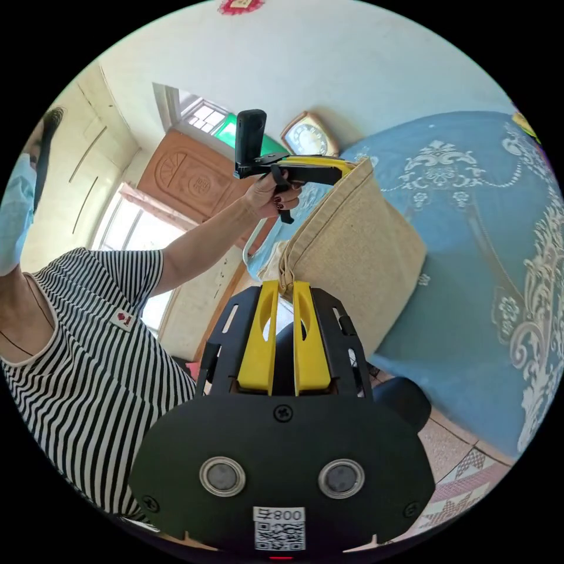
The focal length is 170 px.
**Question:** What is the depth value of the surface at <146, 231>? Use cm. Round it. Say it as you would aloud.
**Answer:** Three hundred eight centimetres

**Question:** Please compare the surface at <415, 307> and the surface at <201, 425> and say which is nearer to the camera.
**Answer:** The surface at <201, 425>

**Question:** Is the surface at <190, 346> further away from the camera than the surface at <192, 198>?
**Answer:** Yes

